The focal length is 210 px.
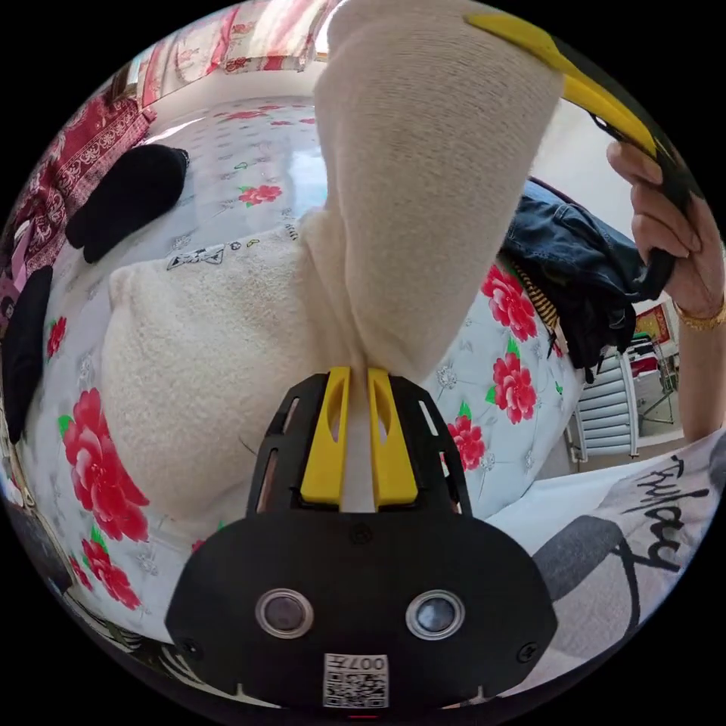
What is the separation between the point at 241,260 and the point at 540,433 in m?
0.571

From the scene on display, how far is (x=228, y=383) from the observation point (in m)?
0.188

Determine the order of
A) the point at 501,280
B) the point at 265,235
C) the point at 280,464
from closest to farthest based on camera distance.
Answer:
the point at 280,464 < the point at 265,235 < the point at 501,280

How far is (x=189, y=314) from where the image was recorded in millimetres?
198

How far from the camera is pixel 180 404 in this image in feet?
0.541

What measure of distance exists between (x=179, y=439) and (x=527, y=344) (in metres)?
0.573

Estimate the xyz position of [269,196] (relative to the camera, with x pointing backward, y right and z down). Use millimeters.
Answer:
(-288, -174, -314)

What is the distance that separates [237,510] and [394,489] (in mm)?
197

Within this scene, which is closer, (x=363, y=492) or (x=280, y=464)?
(x=280, y=464)

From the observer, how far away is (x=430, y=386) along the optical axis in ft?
0.868

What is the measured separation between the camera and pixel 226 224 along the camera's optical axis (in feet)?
0.809

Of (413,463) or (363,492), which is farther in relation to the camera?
(363,492)

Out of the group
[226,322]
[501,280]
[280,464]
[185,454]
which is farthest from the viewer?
[501,280]

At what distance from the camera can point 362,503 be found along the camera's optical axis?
0.198 metres

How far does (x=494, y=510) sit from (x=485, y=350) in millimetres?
252

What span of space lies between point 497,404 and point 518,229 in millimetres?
447

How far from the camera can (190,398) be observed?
0.170 m

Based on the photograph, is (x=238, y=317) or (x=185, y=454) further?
(x=238, y=317)

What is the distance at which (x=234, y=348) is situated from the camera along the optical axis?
0.662 feet

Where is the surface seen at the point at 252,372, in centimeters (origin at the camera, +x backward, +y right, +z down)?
(-19.8, -11.4, 0.4)

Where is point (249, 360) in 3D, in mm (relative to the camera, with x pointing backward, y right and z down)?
(-201, -120, -8)

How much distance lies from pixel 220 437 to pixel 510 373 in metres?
0.425

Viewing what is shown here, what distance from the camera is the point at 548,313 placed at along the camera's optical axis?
1.347 feet
